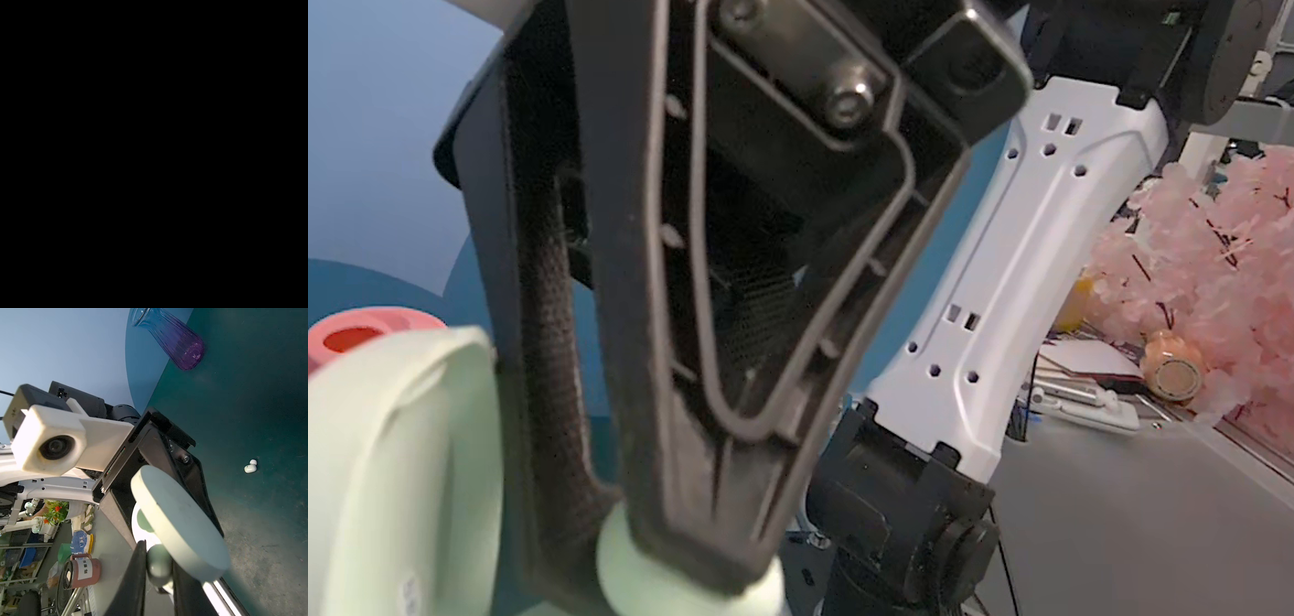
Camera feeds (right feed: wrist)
Prompt: Which one's nearer, the point at x=1175, y=332 or the point at x=380, y=287?
Response: The point at x=380, y=287.

Prompt: Which has the larger depth value, the point at x=1134, y=430 or the point at x=962, y=294?
Response: The point at x=1134, y=430.

Prompt: What is the direct line distance between the point at x=1175, y=332 and the point at x=639, y=445 in centimeters?
Response: Around 97.5 cm.

Prompt: camera to the point at x=639, y=445 distance pls
Answer in centimeters.
Response: Around 8.1 cm.

Prompt: Farther one, the point at x=713, y=518 or the point at x=917, y=437?
Response: The point at x=917, y=437.

